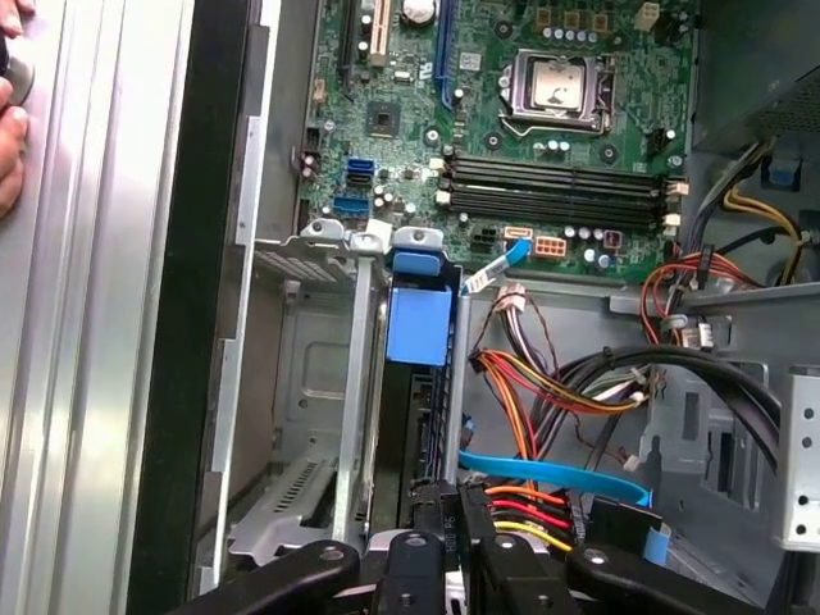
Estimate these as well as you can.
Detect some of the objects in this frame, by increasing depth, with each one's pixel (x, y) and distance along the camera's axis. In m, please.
multicolored wire bundle: [542, 515], 0.173 m
multicolored wire bundle: [546, 387], 0.270 m
multicolored wire bundle: [719, 265], 0.290 m
black RAM slot: [345, 57], 0.326 m
black RAM slot: [484, 187], 0.327 m
green motherboard: [563, 126], 0.330 m

